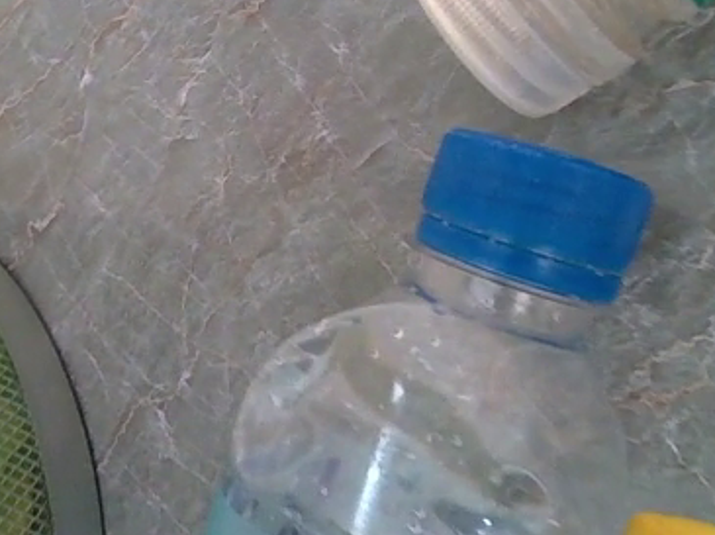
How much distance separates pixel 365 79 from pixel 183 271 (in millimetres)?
66

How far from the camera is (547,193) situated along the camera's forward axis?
10.7cm

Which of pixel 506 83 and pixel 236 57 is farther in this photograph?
pixel 236 57

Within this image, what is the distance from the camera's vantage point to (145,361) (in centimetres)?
19.6

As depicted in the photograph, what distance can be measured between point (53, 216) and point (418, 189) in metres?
0.11

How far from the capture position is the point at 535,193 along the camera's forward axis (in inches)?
4.22

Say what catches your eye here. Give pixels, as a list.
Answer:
- clear plastic bottle (426,524)

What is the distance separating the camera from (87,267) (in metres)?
0.21

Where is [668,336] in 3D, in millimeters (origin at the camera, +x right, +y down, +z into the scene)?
(54, 12, 139)

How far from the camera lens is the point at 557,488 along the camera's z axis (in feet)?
0.34

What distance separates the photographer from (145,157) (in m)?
0.20

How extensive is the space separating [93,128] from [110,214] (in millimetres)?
26

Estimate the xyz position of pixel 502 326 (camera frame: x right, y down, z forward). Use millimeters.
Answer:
(20, 8, 110)

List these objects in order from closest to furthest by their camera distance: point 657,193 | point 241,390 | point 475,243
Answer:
point 475,243 → point 657,193 → point 241,390

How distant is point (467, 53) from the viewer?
0.12 m

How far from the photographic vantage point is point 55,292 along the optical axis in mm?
213

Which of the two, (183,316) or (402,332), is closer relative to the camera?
(402,332)
